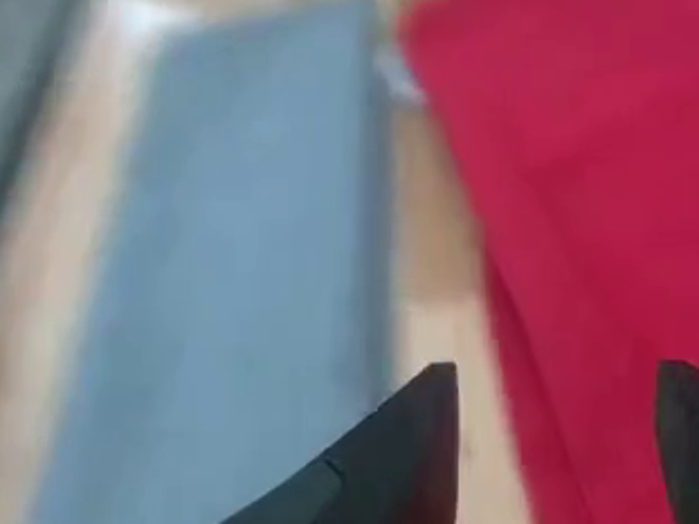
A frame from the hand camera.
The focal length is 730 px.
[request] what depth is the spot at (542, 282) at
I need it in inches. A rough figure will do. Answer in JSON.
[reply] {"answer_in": 8}
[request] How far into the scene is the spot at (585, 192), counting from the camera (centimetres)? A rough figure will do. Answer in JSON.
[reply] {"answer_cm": 23}
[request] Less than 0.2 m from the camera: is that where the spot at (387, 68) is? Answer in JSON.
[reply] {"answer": false}
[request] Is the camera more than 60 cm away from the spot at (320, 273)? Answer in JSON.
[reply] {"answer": false}
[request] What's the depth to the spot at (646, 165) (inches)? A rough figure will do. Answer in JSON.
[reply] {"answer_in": 9}
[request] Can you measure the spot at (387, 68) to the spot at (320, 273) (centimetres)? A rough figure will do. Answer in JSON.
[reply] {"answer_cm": 11}
